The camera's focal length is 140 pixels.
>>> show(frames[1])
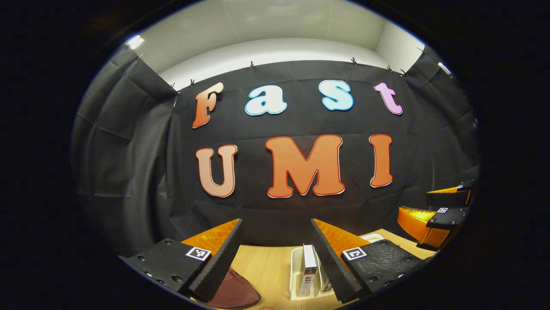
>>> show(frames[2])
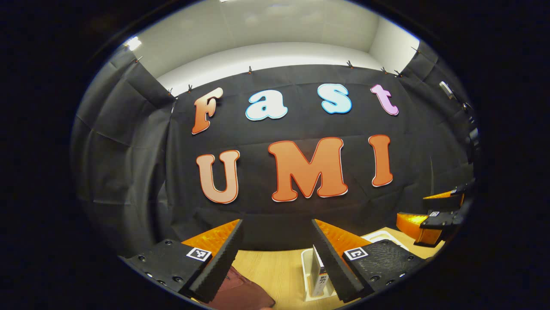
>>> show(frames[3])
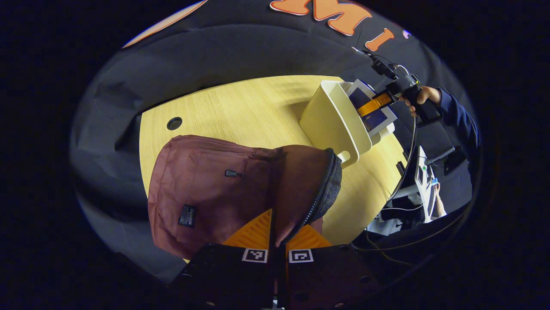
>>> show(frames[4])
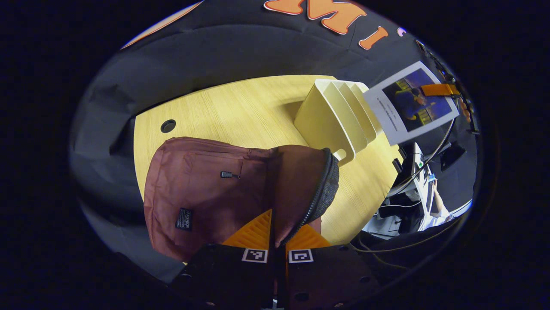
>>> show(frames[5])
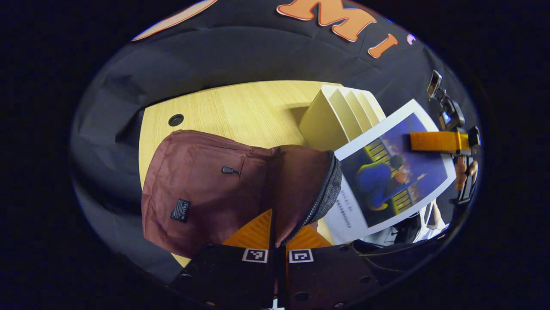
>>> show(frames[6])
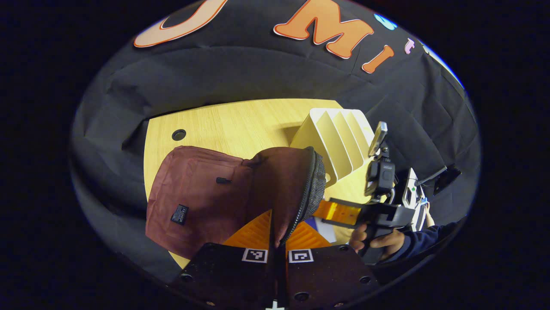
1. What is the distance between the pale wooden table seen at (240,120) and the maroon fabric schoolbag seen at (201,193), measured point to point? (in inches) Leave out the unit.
13.3
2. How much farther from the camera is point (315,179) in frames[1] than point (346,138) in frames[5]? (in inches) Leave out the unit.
11.6
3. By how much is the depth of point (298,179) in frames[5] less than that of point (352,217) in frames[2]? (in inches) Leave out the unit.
16.6
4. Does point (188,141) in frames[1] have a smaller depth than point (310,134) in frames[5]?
Nope.
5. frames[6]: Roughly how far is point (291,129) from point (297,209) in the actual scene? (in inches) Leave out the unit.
18.2
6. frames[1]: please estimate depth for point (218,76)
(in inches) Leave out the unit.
26.9
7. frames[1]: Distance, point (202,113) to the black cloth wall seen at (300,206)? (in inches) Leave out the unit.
30.6
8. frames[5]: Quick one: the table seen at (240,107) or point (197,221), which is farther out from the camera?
table seen at (240,107)
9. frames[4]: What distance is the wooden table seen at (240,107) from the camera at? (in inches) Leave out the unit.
15.8
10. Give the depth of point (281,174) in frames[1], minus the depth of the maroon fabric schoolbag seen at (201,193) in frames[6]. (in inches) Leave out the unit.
13.1
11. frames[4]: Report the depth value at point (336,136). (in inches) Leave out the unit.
11.7
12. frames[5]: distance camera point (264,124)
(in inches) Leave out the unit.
16.0
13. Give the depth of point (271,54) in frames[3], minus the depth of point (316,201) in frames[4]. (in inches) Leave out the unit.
8.5
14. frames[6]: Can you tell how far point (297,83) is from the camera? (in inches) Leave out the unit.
19.8
